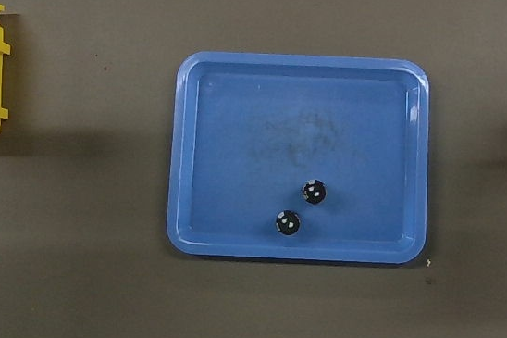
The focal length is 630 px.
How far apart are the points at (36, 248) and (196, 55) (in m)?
0.332
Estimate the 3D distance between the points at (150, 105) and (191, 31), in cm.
11.7
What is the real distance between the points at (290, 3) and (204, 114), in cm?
19.4
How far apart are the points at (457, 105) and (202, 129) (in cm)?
34.6
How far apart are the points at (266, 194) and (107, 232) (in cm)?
21.8
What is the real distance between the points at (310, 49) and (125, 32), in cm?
25.7
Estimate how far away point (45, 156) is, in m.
0.845
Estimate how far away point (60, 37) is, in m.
0.874
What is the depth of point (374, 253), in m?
0.814
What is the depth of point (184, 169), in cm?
83.7
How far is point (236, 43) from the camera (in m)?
0.874
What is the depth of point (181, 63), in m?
0.848
